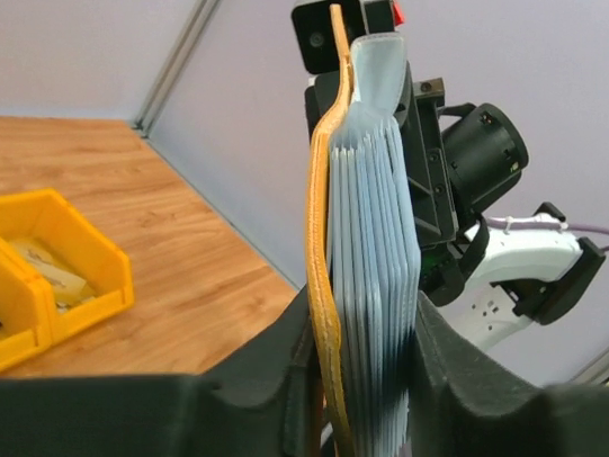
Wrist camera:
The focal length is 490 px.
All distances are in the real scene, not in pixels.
[request] Please give distance of point <61, 122> from point <417, 187>. Answer in a sentence.
[reply] The actual distance between point <61, 122> and point <417, 187> is close to 890 mm.
[request] Please give distance of point <80, 122> from point <439, 9>. Answer in a sentence.
[reply] The actual distance between point <80, 122> and point <439, 9> is close to 695 mm.
[request] Please give distance of point <372, 324> from point <141, 234>. Answer in a sentence.
[reply] The actual distance between point <372, 324> and point <141, 234> is close to 784 mm.
